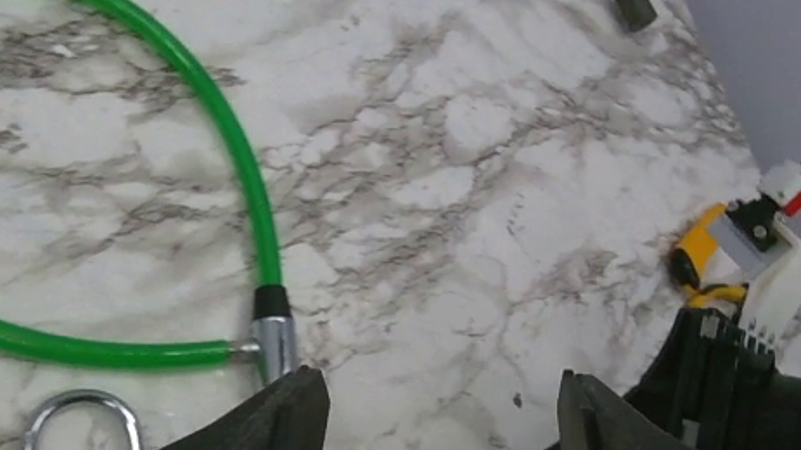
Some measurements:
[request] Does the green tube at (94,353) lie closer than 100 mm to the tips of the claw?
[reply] No
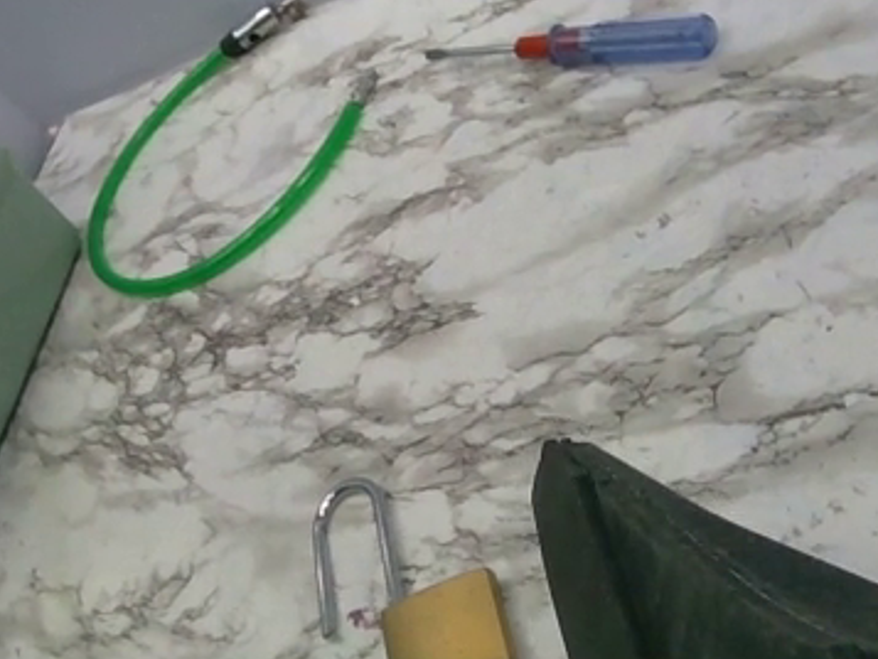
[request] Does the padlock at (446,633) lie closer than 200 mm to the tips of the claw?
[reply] No
